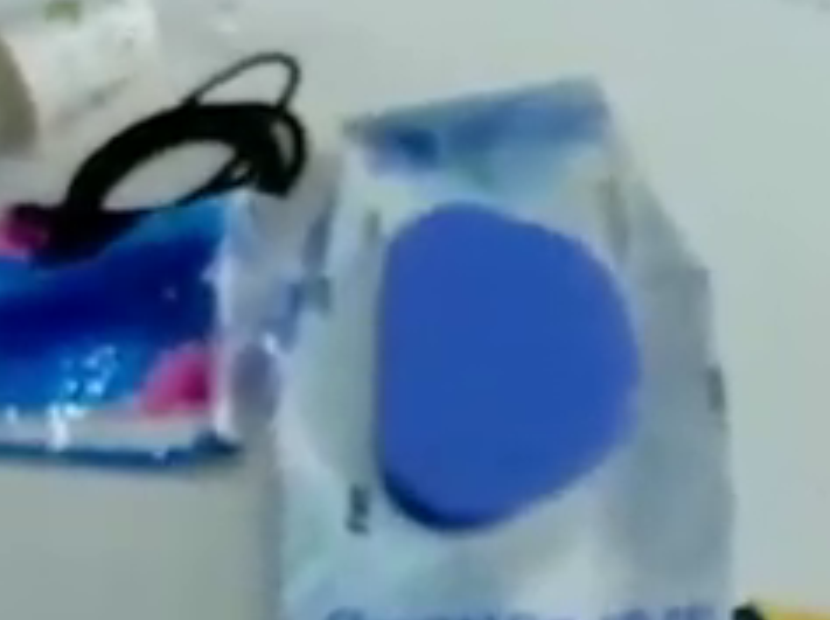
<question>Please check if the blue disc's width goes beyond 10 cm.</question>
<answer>no</answer>
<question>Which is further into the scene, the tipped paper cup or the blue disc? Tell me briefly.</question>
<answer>The tipped paper cup.</answer>
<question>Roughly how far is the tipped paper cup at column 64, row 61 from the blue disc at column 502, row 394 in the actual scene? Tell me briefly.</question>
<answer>About 25.3 cm, straight-line.</answer>
